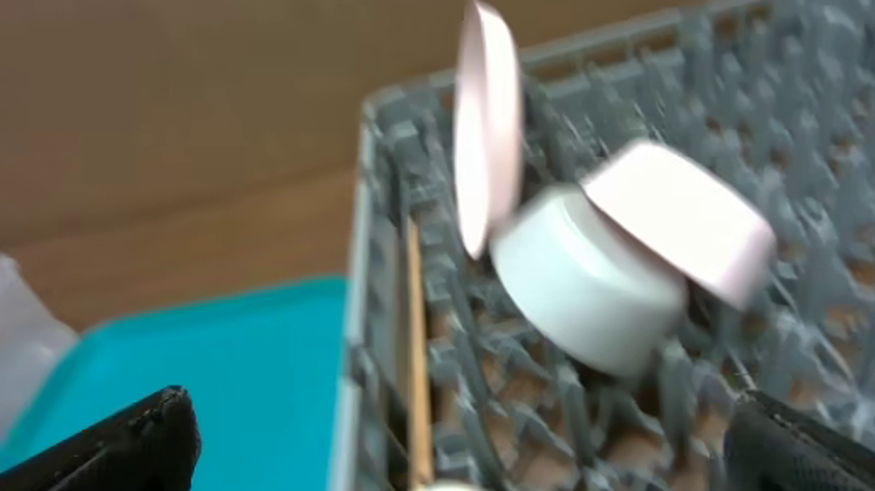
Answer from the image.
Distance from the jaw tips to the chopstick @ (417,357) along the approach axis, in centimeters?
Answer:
24.3
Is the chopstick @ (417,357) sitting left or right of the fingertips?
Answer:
left
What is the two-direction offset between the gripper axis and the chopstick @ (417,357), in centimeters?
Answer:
3.2 left and 18.3 down
